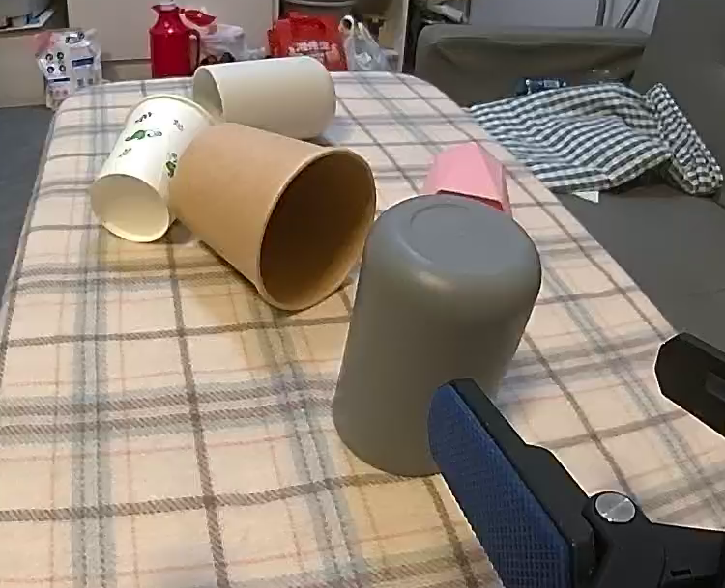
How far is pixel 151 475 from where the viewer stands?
23.0cm

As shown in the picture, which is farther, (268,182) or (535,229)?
(535,229)

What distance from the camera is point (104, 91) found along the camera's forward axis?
533 mm

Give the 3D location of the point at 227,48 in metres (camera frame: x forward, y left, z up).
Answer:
(1.634, 0.380, 0.731)

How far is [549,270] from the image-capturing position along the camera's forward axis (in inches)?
15.16

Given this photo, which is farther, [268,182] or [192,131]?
[192,131]

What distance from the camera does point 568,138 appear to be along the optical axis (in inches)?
38.90

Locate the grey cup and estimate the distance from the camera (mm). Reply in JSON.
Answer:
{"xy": [437, 331], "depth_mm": 204}

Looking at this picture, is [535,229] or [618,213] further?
[618,213]

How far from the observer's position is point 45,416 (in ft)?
0.781

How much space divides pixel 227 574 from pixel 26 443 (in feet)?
0.349

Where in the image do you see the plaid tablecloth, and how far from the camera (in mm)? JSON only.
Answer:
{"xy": [210, 481], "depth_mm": 234}

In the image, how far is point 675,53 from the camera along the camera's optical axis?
1.050 metres

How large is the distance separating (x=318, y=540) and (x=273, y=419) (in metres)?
0.064

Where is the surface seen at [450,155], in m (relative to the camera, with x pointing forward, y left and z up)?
(0.383, -0.060, 0.088)

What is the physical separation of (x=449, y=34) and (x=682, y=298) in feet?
2.195

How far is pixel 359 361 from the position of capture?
0.762 feet

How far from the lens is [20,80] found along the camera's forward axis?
1.613 m
